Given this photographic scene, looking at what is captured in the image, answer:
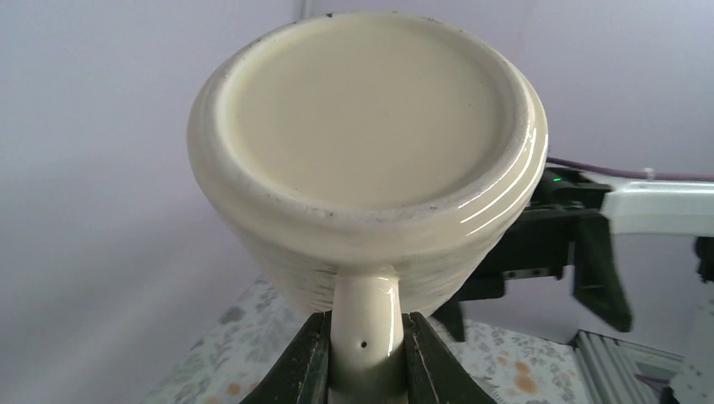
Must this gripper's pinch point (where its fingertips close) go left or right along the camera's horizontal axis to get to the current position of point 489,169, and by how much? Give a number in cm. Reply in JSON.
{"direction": "right", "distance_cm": 3.2}

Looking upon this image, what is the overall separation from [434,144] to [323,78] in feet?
0.138

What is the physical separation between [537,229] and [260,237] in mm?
234

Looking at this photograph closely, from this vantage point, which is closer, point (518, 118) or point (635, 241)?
point (518, 118)

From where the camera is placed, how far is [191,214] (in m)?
0.559

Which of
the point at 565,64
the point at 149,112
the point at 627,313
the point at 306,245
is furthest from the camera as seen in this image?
the point at 565,64

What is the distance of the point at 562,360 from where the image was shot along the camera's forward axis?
74.1cm

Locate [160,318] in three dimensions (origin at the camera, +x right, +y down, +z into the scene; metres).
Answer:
(-0.297, 0.176, 0.542)

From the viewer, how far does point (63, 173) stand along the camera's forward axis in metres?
0.349

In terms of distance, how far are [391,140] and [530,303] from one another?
870 millimetres

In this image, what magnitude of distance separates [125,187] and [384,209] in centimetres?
43.8

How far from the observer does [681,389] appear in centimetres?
50.2

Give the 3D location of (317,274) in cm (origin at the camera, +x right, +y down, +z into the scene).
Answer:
(-1.0, 1.9, 9.2)

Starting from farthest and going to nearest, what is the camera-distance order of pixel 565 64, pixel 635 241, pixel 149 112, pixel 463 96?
pixel 635 241
pixel 565 64
pixel 149 112
pixel 463 96

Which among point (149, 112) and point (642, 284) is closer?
point (149, 112)

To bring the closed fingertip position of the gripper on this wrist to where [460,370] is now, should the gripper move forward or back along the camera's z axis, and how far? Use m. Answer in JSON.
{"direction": "back", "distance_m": 0.034}

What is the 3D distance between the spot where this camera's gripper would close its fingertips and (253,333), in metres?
0.670

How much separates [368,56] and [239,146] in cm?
5.4

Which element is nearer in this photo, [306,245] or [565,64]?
[306,245]

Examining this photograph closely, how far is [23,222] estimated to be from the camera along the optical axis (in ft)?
1.068

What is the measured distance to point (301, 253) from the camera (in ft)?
0.276

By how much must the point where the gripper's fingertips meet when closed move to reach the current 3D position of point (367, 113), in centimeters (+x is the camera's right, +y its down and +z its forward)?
(0.1, -6.1, 1.4)

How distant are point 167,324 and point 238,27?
1.556 ft

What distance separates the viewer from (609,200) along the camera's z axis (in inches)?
13.10

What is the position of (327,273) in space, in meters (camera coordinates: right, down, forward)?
(-0.007, 0.017, 0.089)

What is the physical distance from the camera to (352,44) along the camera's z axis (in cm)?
12.3

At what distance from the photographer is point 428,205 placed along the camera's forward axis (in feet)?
0.286
